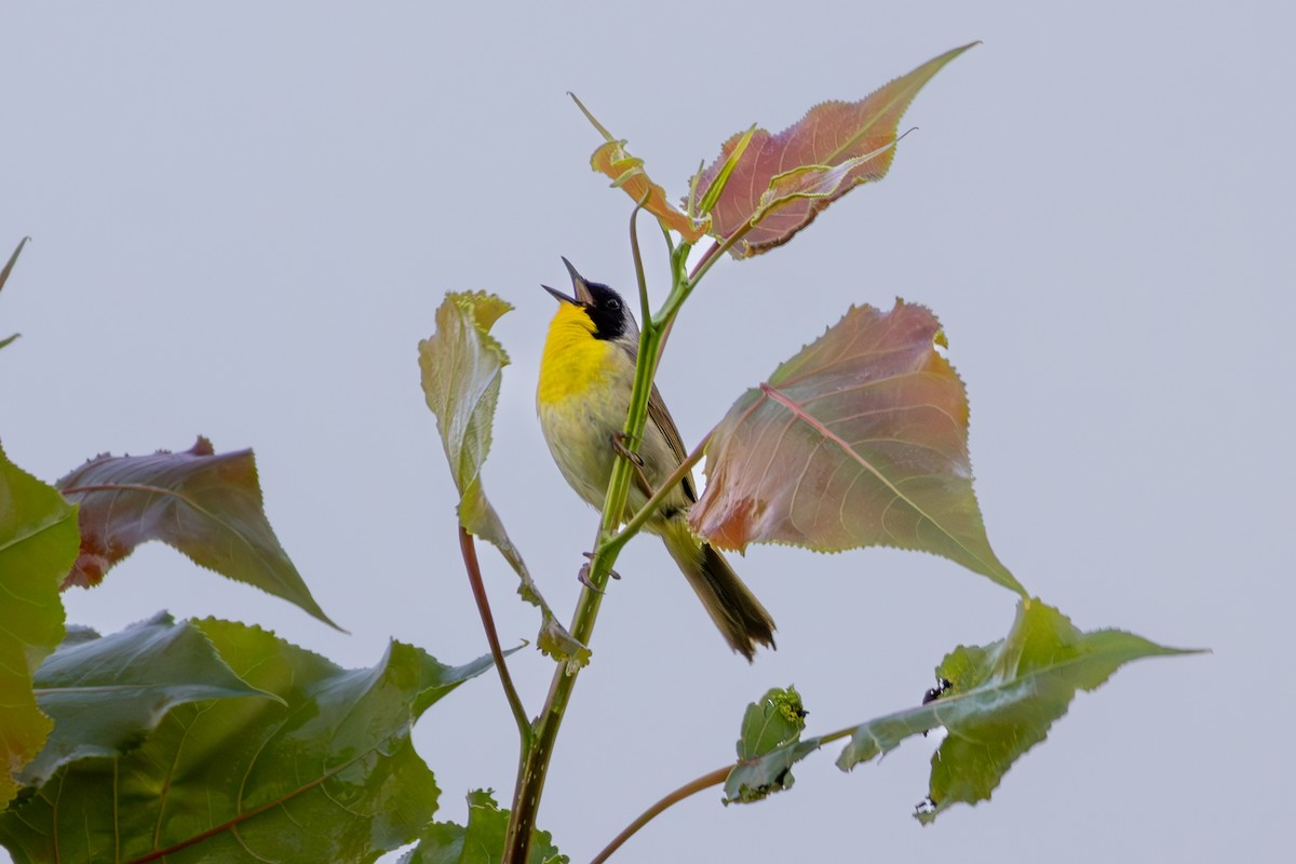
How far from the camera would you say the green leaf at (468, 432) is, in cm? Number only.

53.2

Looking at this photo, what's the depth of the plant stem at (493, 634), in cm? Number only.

54.1

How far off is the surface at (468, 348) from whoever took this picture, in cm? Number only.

54.1

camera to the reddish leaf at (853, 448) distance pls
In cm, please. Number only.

52.8

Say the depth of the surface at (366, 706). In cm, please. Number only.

55.6

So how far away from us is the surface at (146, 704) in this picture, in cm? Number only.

51.8

